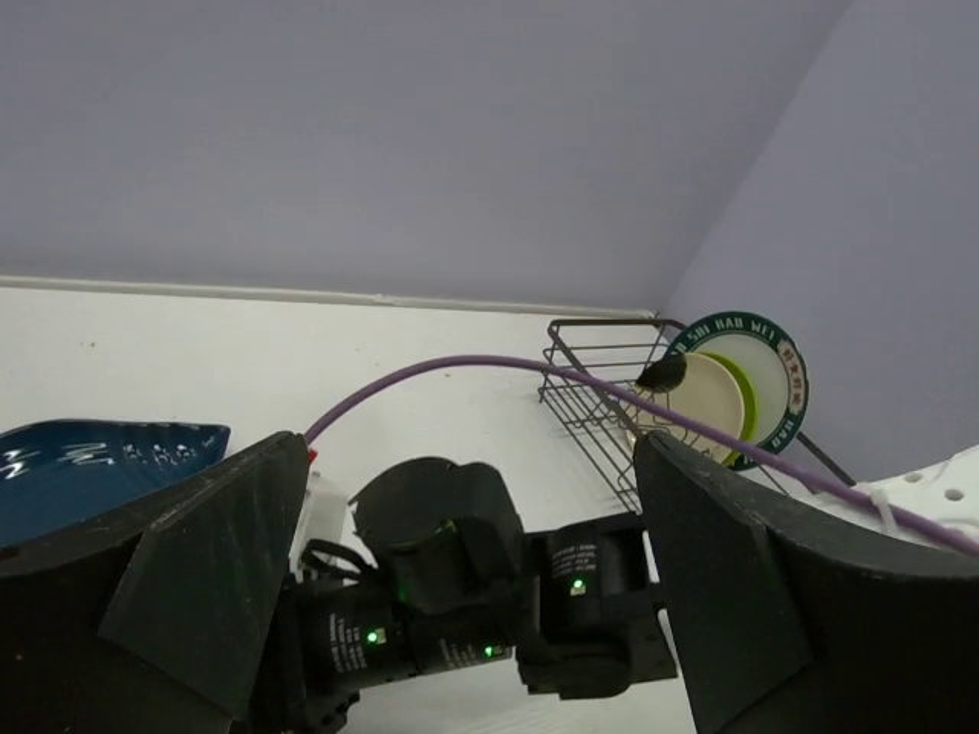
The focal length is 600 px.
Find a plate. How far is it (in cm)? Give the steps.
Location: (742, 337)
Edges: (704, 318), (802, 421)
Span in the image = √((802 - 704)² + (421 - 318)²) = 142 px
True span ≈ 17.5 cm
Distance = focal length × true span / span in the image = 600 × 17.5 / 142 = 73.9 cm
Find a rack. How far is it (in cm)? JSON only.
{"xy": [609, 350], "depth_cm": 93.3}
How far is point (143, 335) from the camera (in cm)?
60.8
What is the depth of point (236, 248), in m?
0.713
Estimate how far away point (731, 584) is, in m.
0.094
